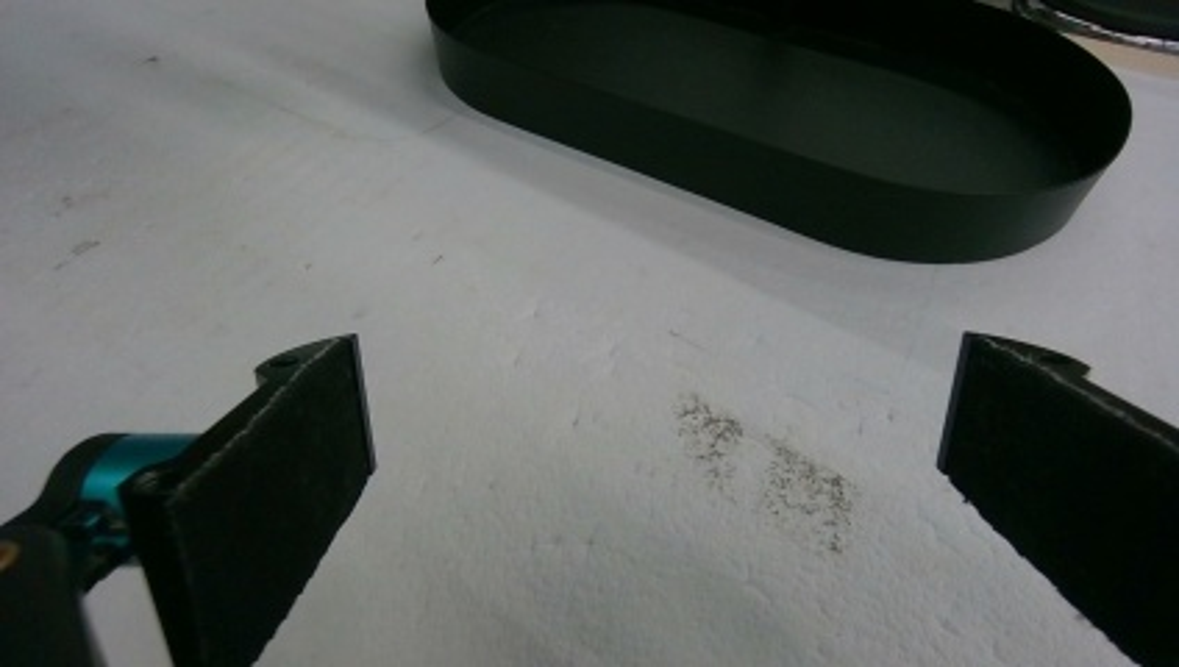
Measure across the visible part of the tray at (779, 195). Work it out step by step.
Actual size ≈ 22.1 cm
Edge pixels: (532, 132), (1127, 132)
Apparent size = 1127 - 532 = 595 px
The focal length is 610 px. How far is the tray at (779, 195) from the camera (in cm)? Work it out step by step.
Depth = focal length × actual size / apparent size = 610 × 22.1 / 595 = 22.7 cm
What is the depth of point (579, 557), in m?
0.143
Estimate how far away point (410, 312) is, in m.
0.194
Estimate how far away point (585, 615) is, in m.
0.135
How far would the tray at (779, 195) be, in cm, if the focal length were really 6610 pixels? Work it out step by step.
Depth = focal length × actual size / apparent size = 6610 × 22.1 / 595 = 245.5 cm
